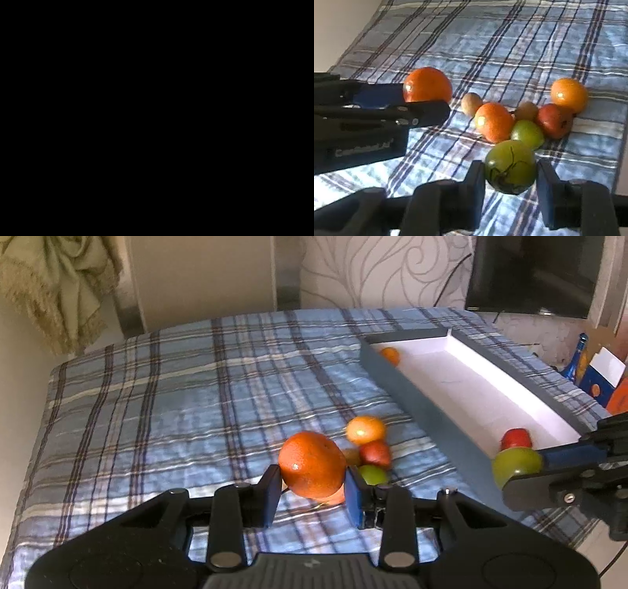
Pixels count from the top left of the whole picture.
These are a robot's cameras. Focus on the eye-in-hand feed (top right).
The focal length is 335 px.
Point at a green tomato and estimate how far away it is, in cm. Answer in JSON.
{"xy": [510, 172], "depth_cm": 13.8}
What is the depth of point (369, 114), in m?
0.175
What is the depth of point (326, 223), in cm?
6.4
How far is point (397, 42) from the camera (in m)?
0.511
